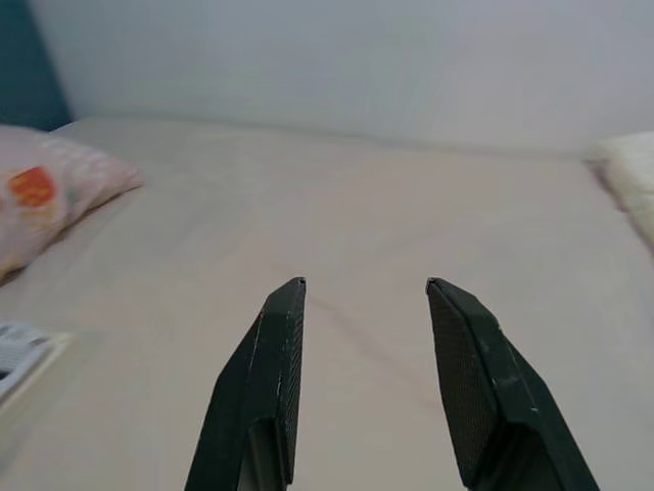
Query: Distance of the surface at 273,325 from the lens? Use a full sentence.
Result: The distance between the lens and the surface at 273,325 is 0.082 meters.
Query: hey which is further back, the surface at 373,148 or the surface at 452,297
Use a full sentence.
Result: In terms of distance to the camera, between the surface at 373,148 and the surface at 452,297 the larger belongs to the surface at 373,148.
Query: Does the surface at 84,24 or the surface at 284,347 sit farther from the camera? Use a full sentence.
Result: When the surface at 84,24 and the surface at 284,347 are compared by camera distance, the farther is the surface at 84,24.
